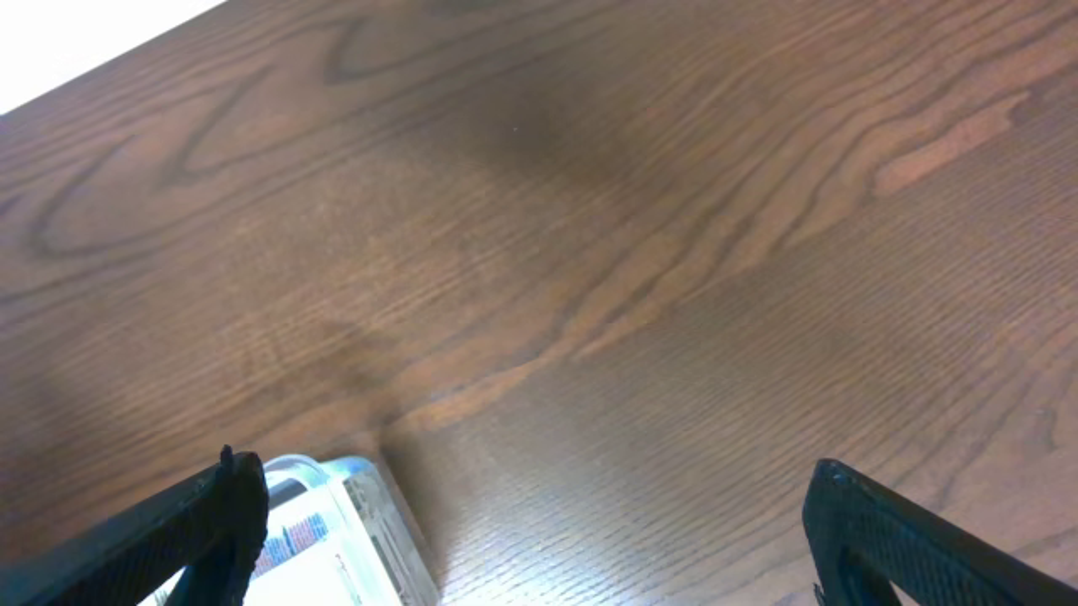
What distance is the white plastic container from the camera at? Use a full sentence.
The white plastic container sits 0.263 m from the camera.

